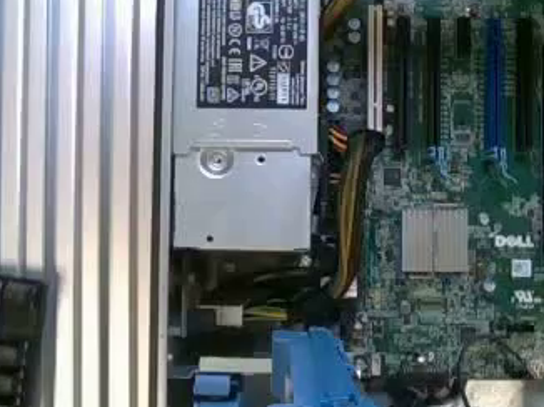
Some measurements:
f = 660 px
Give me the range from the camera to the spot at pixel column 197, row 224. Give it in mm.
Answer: 297 mm
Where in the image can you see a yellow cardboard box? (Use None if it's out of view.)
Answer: None
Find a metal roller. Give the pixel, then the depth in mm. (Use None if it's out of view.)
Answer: None
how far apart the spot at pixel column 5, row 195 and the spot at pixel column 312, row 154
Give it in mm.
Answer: 269 mm
